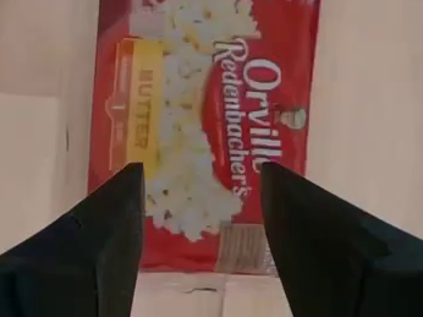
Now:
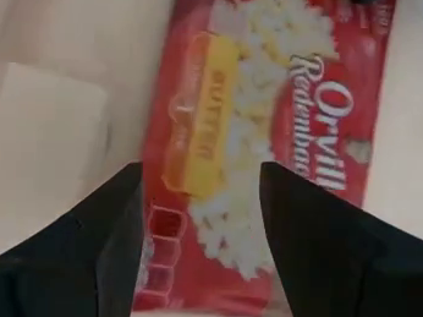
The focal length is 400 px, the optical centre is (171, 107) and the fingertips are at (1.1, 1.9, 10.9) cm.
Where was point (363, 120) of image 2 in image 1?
[295, 89]
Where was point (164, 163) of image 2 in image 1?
[109, 156]
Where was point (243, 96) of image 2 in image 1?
[172, 87]
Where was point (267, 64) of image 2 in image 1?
[191, 54]
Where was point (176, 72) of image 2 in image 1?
[107, 77]
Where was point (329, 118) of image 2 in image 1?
[259, 92]
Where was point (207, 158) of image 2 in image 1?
[142, 146]
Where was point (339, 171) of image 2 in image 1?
[274, 140]
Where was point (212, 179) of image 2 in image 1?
[150, 163]
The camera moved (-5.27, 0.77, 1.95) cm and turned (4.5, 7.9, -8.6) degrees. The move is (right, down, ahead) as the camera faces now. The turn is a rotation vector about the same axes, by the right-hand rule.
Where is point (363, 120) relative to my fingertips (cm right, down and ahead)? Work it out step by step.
Match in image 1: (295, 89)
Lens distortion: small
Without the rotation = (295, 89) rotated by (-4.5, -7.9, 8.6) degrees = (236, 135)
Shift in x = 236 - 363 = -127 px
Pixels from centre = 236 - 171 = 65 px
Depth = (focal length · move right - pixels from centre · move ahead) / shift = (400 · (-5.27) - 65 · 1.95) / (-127) = (-2108 - 126.75) / (-127) = -2234.75 / (-127) = 17.6 cm
Right of the camera = (x - centre x) · depth / focal length = (363 - 171) · 17.6 / 400 = 8.4 cm
Down from the camera = (y - centre y) · depth / focal length = (120 - 107) · 17.6 / 400 = 0.6 cm
Offset = (right, down, depth) - fingertips = (8.4, 0.6, 17.6) - (1.1, 1.9, 10.9) = (7.3, -1.3, 6.7) cm
Would the fingertips close on that exact spot? no
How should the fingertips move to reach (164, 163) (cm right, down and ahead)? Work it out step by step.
Match in image 1: (109, 156)
Lens distortion: small
Without the rotation = (109, 156) rotated by (-4.5, -7.9, 8.6) degrees = (40, 176)
Shift in x = 40 - 164 = -124 px
Pixels from centre = 40 - 171 = -131 px
Depth = (focal length · move right - pixels from centre · move ahead) / shift = (400 · (-5.27) - (-131) · 1.95) / (-124) = (-2108 - (-255.45)) / (-124) = -1852.55 / (-124) = 14.9 cm
Right of the camera = (x - centre x) · depth / focal length = (164 - 171) · 14.9 / 400 = -0.3 cm
Down from the camera = (y - centre y) · depth / focal length = (163 - 107) · 14.9 / 400 = 2.1 cm
Offset = (right, down, depth) - fingertips = (-0.3, 2.1, 14.9) - (1.1, 1.9, 10.9) = (-1.4, 0.2, 4.0) cm
Would the fingertips close on that exact spot? no
